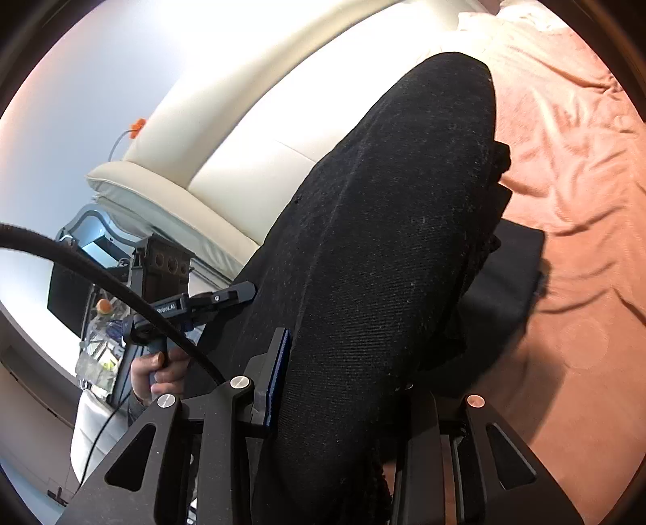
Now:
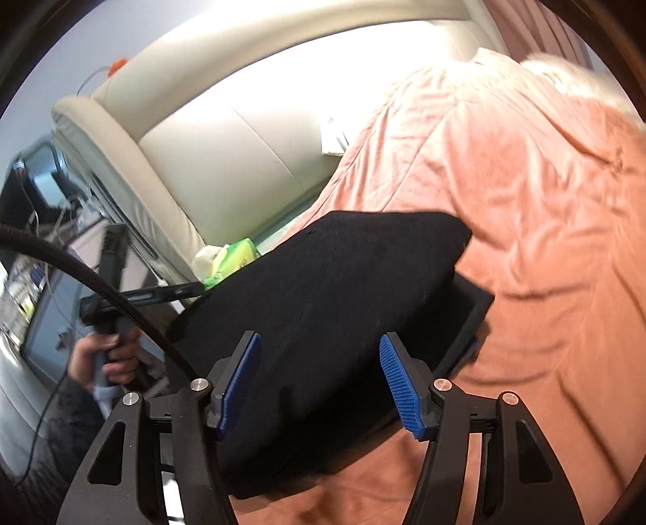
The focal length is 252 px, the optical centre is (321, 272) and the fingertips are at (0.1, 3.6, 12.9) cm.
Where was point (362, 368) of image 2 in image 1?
[425, 327]
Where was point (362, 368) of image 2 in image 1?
[426, 327]
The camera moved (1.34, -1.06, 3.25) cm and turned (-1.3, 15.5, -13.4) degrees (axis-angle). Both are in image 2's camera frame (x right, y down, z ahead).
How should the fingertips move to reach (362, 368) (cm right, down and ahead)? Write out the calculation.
In image 1: (425, 327)
Lens distortion: too large to triangulate
Estimated depth: about 12.3 cm
Right of the camera: about 2.1 cm
Down from the camera: about 5.0 cm
From the fingertips = (right, down, depth) - fingertips = (2.1, 5.0, 12.3) - (0.1, 3.6, 12.9) = (2.0, 1.4, -0.6) cm
Would the fingertips close on that exact spot? maybe
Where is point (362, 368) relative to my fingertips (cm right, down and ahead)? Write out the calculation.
In image 1: (426, 327)
Lens distortion: too large to triangulate
Estimated depth: about 12.3 cm
Right of the camera: about 2.2 cm
Down from the camera: about 5.0 cm
From the fingertips = (right, down, depth) - fingertips = (2.2, 5.0, 12.3) - (0.1, 3.6, 12.9) = (2.1, 1.4, -0.6) cm
Would the fingertips close on that exact spot? maybe
